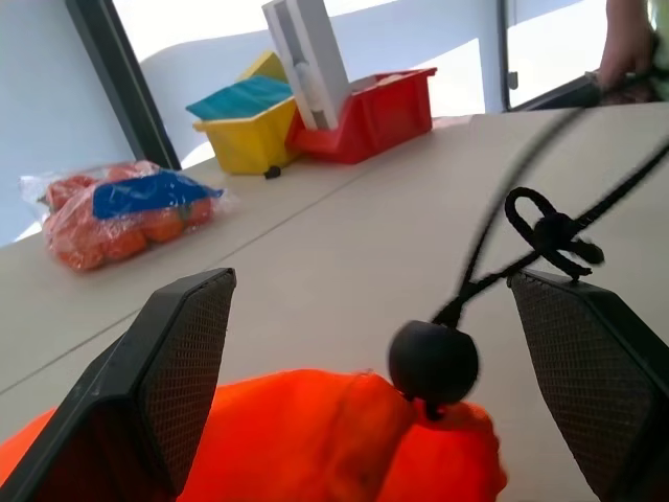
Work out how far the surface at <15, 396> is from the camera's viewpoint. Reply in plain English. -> Depth: 23.2 cm.
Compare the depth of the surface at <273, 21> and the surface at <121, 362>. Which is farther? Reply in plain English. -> The surface at <273, 21> is further away.
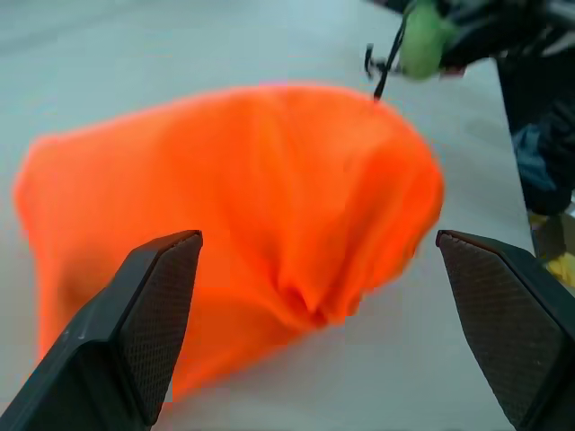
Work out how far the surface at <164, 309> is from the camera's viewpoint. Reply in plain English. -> Depth: 7.6 cm.
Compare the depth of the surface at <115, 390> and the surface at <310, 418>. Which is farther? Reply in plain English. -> The surface at <310, 418> is further away.
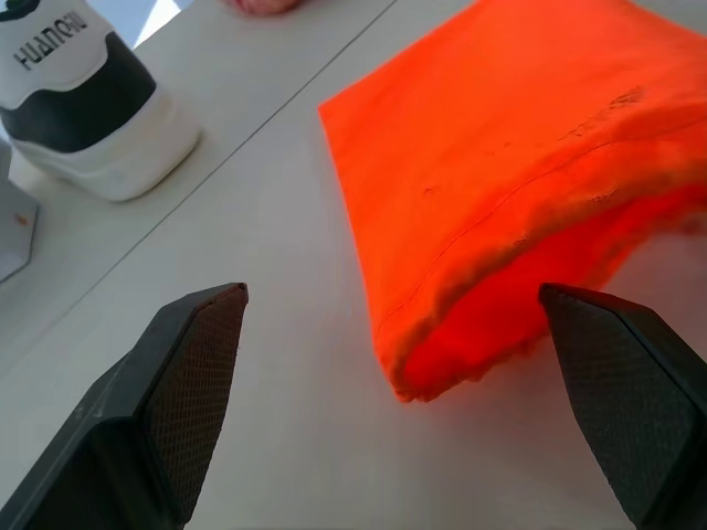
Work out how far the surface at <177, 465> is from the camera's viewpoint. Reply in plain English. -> Depth: 6.5 cm.
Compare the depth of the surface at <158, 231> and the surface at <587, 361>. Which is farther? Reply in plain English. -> The surface at <158, 231> is further away.
